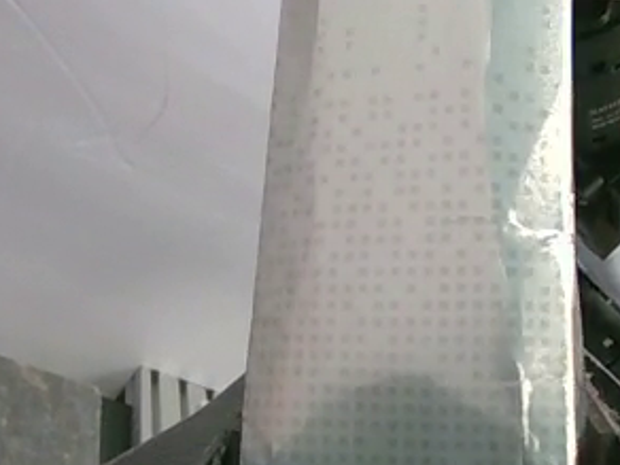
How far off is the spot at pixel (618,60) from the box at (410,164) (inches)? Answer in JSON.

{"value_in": 7.5}

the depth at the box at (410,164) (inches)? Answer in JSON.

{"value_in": 4.0}

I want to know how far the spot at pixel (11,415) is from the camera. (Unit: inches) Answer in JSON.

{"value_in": 26.9}

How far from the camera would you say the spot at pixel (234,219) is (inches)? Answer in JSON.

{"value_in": 29.7}

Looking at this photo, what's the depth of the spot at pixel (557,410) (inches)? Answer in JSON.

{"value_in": 3.5}

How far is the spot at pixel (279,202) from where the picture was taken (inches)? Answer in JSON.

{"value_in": 4.2}

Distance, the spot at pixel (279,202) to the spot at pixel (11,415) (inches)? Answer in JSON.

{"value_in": 25.1}

